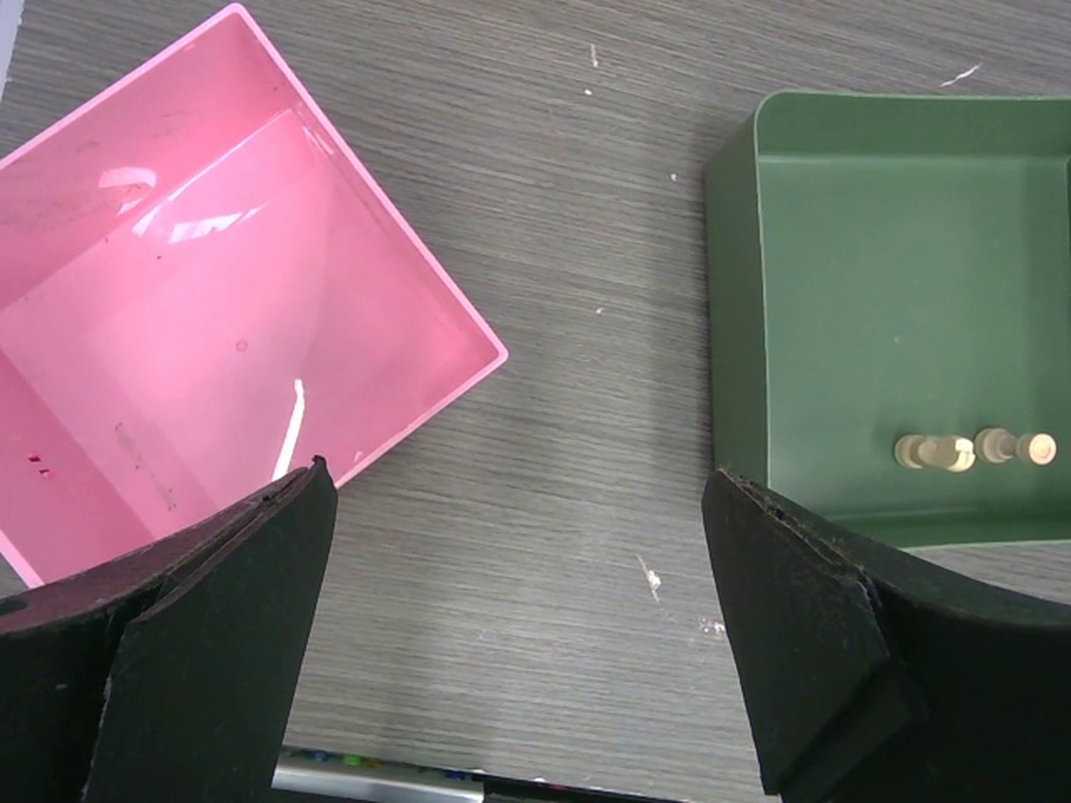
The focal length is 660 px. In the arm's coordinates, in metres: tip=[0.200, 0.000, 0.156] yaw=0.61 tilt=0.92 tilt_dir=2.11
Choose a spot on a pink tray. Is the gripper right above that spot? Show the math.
Pink tray: at (201, 318)
Going straight down, the gripper lands at: (492, 457)
Gap right in the image ≈ -0.125 m
Gap up in the image ≈ 0.058 m
Image right, in the arm's axes = (cos(yaw), sin(yaw)) = (cos(0.61), sin(0.61)) = (0.820, 0.573)
Image up, in the arm's axes = (-sin(yaw), cos(yaw)) = (-0.573, 0.820)
Move = gap right × image right + gap up × image up = -0.125 × (0.820, 0.573) + 0.058 × (-0.573, 0.820) = (-0.136, -0.024) m
Goal = tip + move = (0.200, 0.000) + (-0.136, -0.024) = (0.064, -0.024) m
Distance to move = √((-0.136)² + (-0.024)²) = 0.138 m
Lined up (within 0.02 m)? 0.138 ≥ 0.02, so no
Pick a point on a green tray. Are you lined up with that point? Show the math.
Green tray: at (837, 201)
Going straight down, the gripper lands at: (492, 457)
Gap right in the image ≈ 0.164 m
Gap up in the image ≈ 0.122 m
Image right, in the arm's axes = (cos(yaw), sin(yaw)) = (cos(0.61), sin(0.61)) = (0.820, 0.573)
Image up, in the arm's axes = (-sin(yaw), cos(yaw)) = (-0.573, 0.820)
Move = gap right × image right + gap up × image up = 0.164 × (0.820, 0.573) + 0.122 × (-0.573, 0.820) = (0.065, 0.194) m
Goal = tip + move = (0.200, 0.000) + (0.065, 0.194) = (0.265, 0.194) m
Distance to move = √(0.065² + 0.194²) = 0.205 m
Lined up (within 0.02 m)? 0.205 ≥ 0.02, so no
